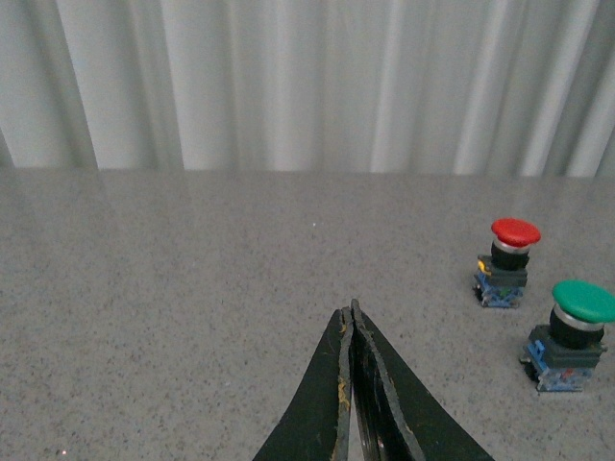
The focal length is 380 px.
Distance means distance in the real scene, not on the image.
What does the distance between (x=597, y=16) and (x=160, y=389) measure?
2.352ft

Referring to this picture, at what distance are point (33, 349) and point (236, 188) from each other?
1.155 feet

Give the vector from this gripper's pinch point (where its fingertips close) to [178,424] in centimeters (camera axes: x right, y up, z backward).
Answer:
(-9.3, -10.2, -14.7)

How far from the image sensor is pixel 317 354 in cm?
7.9

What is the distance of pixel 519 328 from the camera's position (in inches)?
12.96

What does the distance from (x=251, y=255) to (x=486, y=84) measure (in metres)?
0.453

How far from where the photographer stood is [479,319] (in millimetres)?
340

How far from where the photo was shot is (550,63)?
1.882 ft

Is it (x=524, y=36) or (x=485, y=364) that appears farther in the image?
(x=524, y=36)

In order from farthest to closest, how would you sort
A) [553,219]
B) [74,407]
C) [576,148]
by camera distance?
[576,148], [553,219], [74,407]

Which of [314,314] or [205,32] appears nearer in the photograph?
[314,314]

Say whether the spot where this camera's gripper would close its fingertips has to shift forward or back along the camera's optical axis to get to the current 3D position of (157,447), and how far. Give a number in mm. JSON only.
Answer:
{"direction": "forward", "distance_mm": 133}

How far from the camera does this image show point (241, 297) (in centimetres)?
36.3

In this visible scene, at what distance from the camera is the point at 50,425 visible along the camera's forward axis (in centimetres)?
24.7

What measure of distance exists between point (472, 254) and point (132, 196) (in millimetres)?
471

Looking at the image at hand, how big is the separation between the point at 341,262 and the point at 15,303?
0.316 metres

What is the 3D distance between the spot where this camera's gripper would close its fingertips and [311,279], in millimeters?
290

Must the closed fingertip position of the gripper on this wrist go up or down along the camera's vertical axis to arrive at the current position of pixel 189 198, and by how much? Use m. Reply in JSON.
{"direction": "up", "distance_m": 0.077}

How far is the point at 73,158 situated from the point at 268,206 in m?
0.417

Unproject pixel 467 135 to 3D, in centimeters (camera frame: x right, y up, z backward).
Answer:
(26.4, 16.5, -63.0)

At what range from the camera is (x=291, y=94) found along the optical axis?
23.87 inches

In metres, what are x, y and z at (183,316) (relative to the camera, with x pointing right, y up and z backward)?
(-0.110, -0.071, -0.339)

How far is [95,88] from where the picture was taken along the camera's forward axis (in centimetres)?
60.5

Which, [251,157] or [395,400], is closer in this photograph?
[395,400]

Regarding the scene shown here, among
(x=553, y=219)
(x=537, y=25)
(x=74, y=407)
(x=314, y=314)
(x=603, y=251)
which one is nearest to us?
(x=74, y=407)

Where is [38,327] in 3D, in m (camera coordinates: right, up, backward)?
(-0.229, -0.079, -0.325)

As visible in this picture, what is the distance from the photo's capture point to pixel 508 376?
11.20 inches
